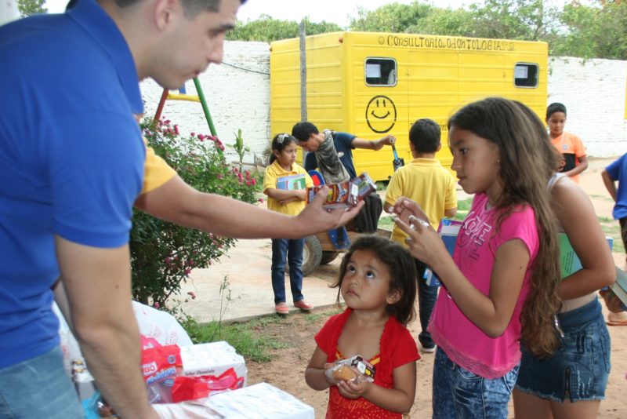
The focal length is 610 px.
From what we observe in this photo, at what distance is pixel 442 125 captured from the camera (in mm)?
13461

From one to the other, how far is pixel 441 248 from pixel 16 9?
7.59ft

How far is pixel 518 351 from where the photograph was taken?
92.1 inches

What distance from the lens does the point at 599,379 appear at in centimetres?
250

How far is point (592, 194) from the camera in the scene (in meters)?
13.0

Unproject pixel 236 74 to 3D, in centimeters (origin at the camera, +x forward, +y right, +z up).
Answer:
(1532, -195, 339)

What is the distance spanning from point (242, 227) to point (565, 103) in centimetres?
1909

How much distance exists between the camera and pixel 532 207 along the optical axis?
7.03 ft

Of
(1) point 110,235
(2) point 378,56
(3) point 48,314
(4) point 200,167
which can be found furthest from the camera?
(2) point 378,56

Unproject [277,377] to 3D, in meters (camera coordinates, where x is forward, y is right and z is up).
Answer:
(4.55, -0.27, -1.26)

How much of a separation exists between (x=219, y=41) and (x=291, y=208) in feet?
14.6

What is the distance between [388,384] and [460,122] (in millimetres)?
1121

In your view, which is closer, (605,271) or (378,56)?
(605,271)

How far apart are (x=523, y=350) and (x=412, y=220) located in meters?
0.87

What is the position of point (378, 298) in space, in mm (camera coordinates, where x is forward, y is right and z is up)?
(2682, 285, -393)

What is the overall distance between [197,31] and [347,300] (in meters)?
1.58

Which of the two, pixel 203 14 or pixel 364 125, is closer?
pixel 203 14

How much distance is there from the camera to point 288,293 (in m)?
6.61

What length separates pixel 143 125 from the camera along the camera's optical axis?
14.7 ft

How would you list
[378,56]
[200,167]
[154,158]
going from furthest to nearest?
[378,56], [200,167], [154,158]

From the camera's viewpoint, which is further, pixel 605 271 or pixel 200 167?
pixel 200 167

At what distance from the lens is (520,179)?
214cm

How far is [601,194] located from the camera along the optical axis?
43.0 ft
